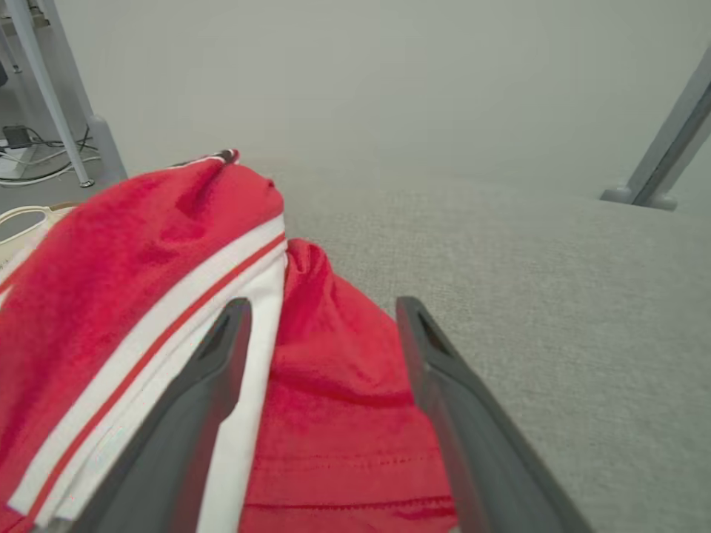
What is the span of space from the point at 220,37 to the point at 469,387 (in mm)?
690

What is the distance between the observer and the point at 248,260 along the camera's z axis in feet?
0.496

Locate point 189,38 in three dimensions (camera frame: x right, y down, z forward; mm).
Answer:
(-276, -380, 590)

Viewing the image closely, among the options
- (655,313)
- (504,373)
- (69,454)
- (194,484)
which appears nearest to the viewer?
(194,484)

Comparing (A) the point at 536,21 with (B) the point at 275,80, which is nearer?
(A) the point at 536,21

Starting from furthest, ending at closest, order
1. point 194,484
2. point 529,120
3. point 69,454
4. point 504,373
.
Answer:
point 529,120
point 504,373
point 69,454
point 194,484

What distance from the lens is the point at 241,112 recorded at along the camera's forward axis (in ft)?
2.163

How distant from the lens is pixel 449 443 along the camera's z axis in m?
0.069

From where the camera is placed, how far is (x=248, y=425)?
0.432ft

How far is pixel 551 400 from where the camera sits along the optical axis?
0.158 metres

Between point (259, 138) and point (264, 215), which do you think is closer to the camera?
point (264, 215)

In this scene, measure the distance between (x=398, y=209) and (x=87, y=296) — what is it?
205mm

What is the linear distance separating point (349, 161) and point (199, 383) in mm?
647

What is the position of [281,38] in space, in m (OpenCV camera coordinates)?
(-0.116, -0.358, 0.571)

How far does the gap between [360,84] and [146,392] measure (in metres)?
0.580

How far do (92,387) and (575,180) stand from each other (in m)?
0.712

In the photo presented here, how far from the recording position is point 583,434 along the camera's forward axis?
0.147 metres

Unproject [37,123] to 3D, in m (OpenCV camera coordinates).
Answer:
(-1.160, -0.525, 1.234)

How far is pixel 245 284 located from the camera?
5.89 inches

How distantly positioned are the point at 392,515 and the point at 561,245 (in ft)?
0.683

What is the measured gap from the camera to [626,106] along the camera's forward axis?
54.8 centimetres

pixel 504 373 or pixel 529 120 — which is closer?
pixel 504 373

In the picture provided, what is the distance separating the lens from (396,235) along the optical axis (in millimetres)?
249
